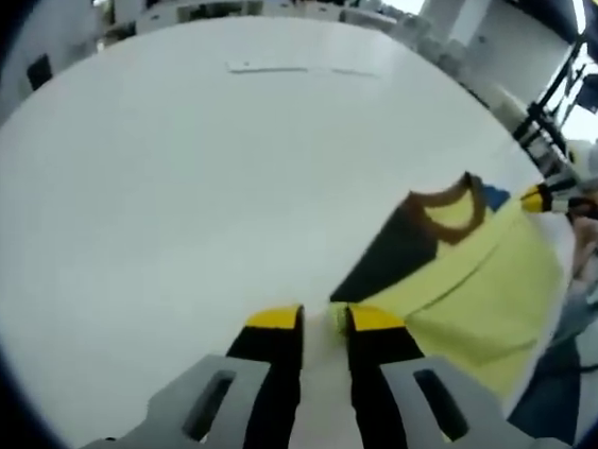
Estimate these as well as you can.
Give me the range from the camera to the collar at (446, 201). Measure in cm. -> Approx. 20.5 cm
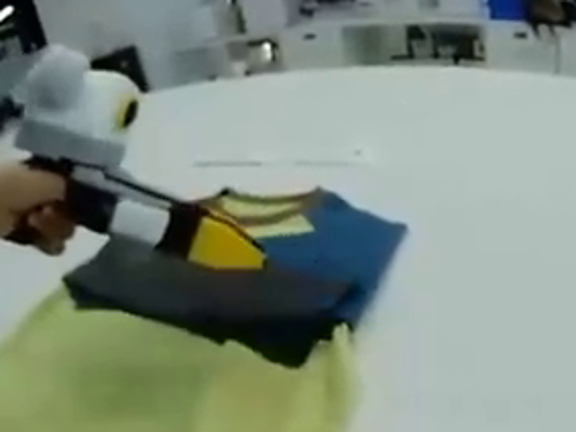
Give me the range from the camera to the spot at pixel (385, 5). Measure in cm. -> Approx. 216.7 cm
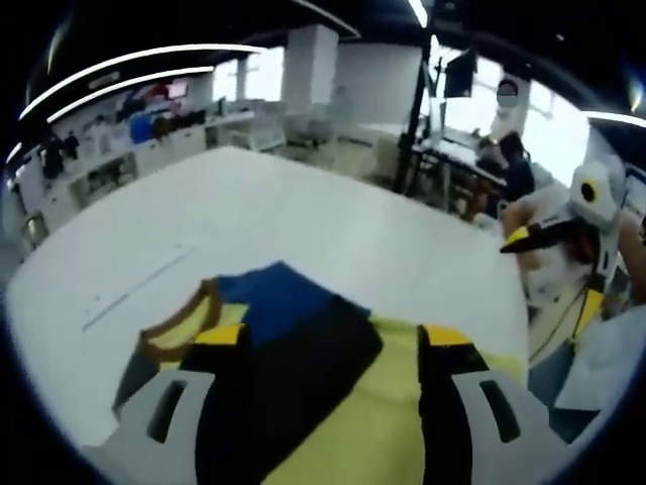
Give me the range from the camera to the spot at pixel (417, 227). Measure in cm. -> Approx. 43.5 cm
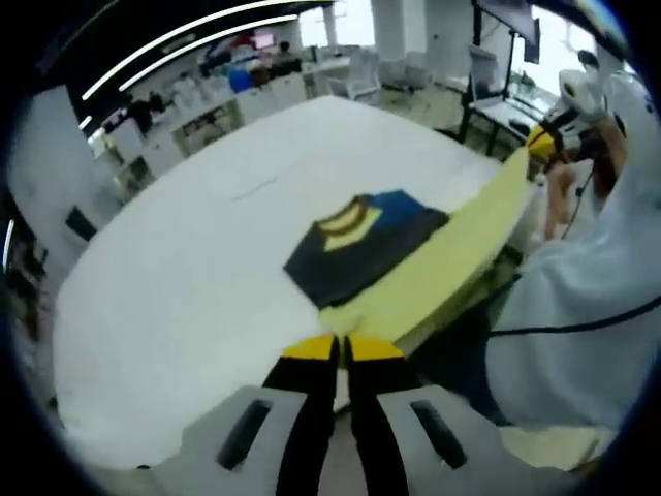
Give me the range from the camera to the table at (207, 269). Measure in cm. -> Approx. 44.6 cm
